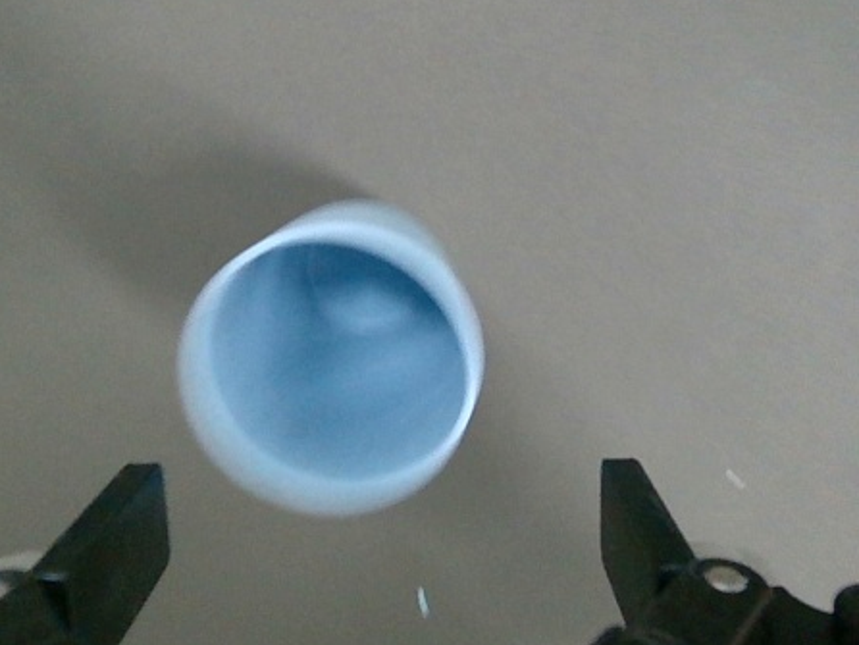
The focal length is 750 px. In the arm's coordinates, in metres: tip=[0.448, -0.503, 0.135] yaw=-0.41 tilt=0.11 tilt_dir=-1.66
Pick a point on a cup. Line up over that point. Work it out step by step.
Cup: pixel (332, 349)
Where the gripper would land: (395, 321)
Offset right in the image ≈ -0.024 m
Offset up in the image ≈ -0.005 m
Image right, in the arm's axes = (cos(yaw), sin(yaw)) = (cos(-0.41), sin(-0.41)) = (0.917, -0.399)
Image up, in the arm's axes = (-sin(yaw), cos(yaw)) = (0.399, 0.917)
Move = offset right × image right + offset up × image up = -0.024 × (0.917, -0.399) + (-0.005) × (0.399, 0.917) = (-0.024, 0.005) m
Goal = tip + move = (0.448, -0.503) + (-0.024, 0.005) = (0.424, -0.498) m
Distance to move = √((-0.024)² + 0.005²) = 0.025 m
Lined up already (within 0.02 m)? 0.025 ≥ 0.02, so no
